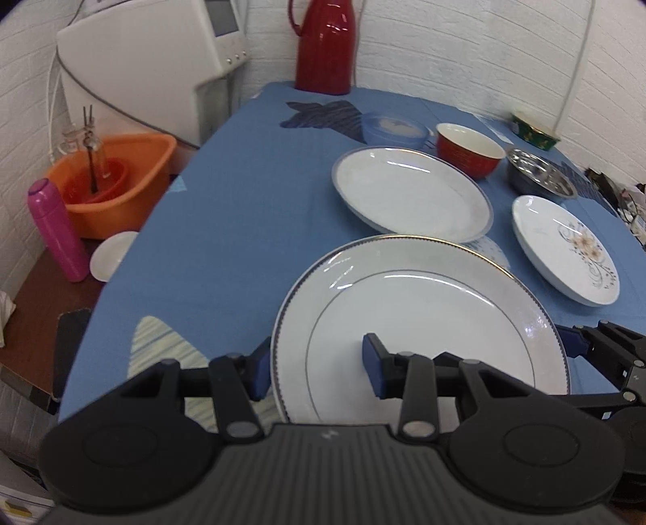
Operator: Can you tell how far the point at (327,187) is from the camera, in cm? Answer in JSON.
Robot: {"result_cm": 33}
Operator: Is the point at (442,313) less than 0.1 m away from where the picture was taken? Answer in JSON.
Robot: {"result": false}
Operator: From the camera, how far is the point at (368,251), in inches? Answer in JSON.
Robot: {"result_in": 7}
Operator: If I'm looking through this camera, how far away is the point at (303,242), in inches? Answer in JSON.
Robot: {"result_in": 11}
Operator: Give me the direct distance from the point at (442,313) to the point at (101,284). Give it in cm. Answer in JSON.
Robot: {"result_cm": 51}
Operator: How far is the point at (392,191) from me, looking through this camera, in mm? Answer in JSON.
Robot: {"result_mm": 327}
